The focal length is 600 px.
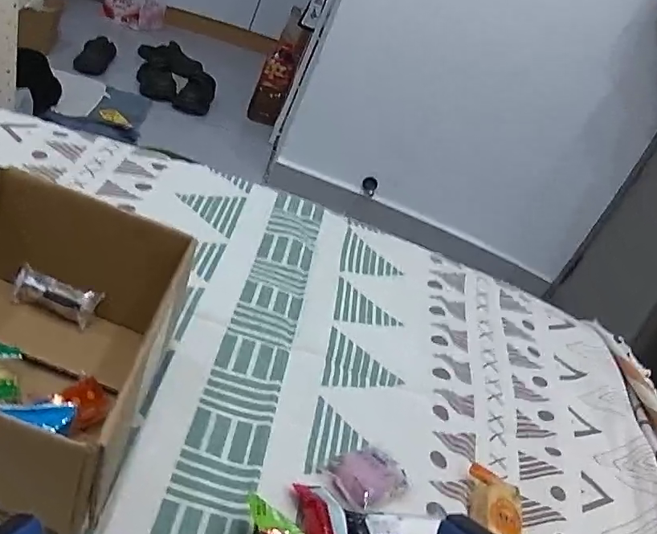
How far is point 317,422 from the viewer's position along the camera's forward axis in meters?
0.424

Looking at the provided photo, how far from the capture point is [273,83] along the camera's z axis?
1864 millimetres

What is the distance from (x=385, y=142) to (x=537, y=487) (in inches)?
49.13

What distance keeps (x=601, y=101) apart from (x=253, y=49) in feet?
5.339

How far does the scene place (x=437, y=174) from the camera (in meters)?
1.632

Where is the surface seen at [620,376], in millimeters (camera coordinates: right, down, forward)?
(345, 111, 632)

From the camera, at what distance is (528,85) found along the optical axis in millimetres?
1462

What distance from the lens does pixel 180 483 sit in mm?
337

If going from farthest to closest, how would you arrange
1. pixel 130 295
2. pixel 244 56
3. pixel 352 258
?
1. pixel 244 56
2. pixel 352 258
3. pixel 130 295

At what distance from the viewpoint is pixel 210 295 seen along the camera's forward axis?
0.494 meters

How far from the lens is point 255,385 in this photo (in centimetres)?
43.1

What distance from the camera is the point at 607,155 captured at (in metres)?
1.537

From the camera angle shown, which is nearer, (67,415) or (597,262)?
(67,415)

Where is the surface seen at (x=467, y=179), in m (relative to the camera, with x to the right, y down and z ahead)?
(0.387, -0.250, 1.629)

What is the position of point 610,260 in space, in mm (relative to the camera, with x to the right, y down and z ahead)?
(790, -47, 1543)

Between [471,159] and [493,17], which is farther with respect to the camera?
[471,159]

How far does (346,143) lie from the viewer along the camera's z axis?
160.8 cm

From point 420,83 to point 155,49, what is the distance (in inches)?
39.63

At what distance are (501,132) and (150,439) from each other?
1.406 m

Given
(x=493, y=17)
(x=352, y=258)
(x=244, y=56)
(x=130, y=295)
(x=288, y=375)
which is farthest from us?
(x=244, y=56)

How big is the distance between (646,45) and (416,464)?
4.685ft

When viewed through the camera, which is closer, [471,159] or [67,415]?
[67,415]

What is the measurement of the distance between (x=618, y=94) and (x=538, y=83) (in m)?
0.231
